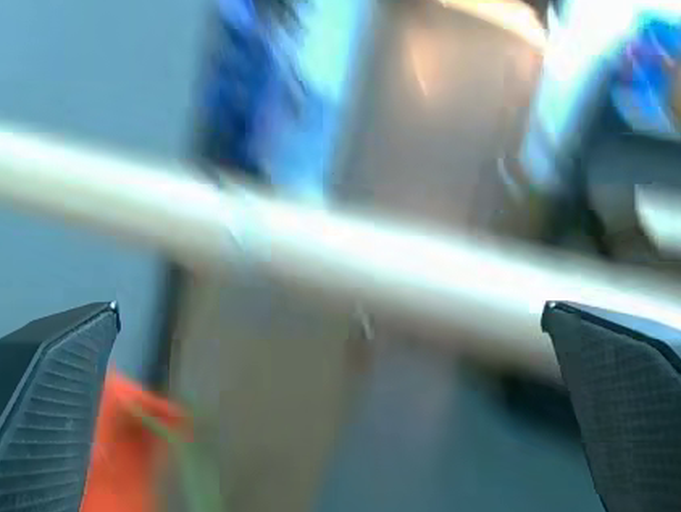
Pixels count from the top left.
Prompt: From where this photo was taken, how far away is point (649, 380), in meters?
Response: 0.083

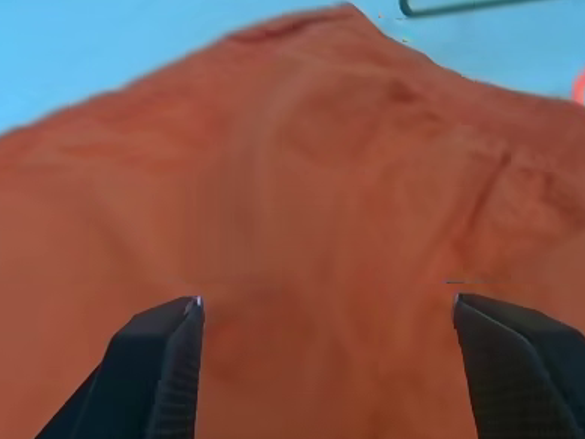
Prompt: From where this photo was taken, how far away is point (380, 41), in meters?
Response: 0.306

